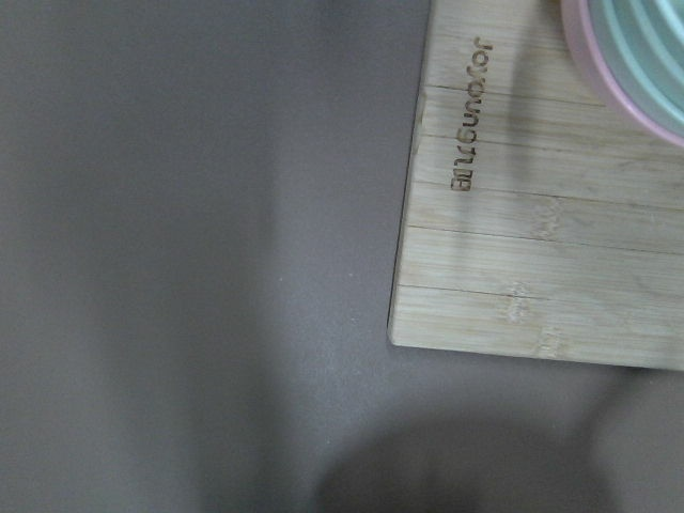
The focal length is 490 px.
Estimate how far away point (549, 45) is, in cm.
23.3
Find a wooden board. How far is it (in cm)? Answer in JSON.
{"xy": [552, 261], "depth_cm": 25.5}
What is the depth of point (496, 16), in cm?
23.0
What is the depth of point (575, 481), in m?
0.302
